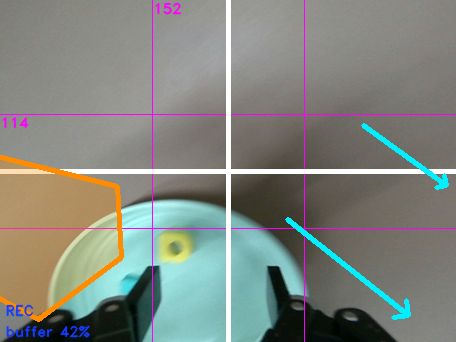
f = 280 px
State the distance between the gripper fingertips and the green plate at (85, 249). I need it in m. Distance is 0.106 metres.
